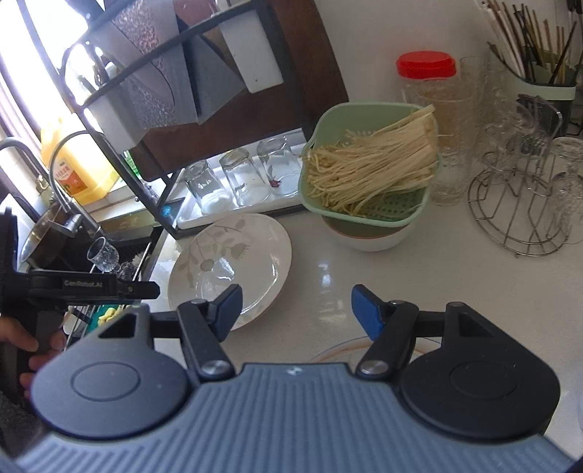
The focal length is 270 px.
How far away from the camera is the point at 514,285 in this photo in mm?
222

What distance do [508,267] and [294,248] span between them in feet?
0.914

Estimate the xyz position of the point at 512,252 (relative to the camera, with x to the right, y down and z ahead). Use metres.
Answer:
(0.262, 0.036, 0.246)

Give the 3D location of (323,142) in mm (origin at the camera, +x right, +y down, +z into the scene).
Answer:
(32, -92, 298)

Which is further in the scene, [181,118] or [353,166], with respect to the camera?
[181,118]

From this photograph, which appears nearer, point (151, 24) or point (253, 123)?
point (151, 24)

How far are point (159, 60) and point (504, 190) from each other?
48.4 cm

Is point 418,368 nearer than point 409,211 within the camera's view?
Yes

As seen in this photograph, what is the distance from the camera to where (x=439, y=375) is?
0.157 ft

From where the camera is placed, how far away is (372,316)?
0.096m

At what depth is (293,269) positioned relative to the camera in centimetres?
34.0

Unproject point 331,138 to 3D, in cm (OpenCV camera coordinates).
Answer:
(4.2, -9.8, 30.0)

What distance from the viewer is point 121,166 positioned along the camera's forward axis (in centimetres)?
34.9

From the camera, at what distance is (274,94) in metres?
0.346

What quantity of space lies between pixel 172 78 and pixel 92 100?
0.124 meters

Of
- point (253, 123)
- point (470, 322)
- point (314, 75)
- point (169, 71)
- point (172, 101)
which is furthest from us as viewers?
point (253, 123)

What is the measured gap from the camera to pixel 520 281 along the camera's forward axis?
0.725 ft

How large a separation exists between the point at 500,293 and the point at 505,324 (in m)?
0.037

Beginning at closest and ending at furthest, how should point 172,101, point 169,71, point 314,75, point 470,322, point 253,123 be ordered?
point 470,322 < point 169,71 < point 172,101 < point 314,75 < point 253,123

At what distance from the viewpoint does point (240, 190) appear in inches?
17.81

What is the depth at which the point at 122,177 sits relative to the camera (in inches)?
14.14

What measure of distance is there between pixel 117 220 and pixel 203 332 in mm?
710

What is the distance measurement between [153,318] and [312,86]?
0.351 metres
